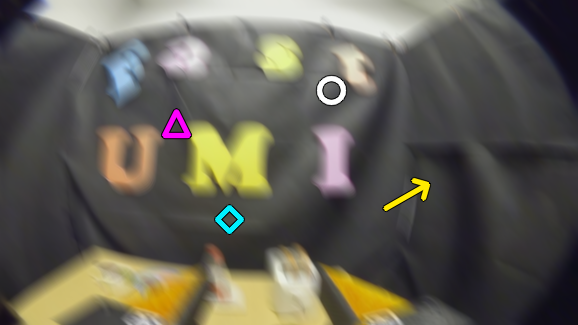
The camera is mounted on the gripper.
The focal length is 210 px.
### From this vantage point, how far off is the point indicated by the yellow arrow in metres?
0.789

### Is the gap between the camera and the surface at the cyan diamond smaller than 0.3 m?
Nope.

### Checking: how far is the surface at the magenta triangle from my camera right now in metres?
0.790

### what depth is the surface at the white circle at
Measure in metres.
0.903

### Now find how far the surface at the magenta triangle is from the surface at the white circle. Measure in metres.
0.691

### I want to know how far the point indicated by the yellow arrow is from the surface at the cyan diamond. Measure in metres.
0.878

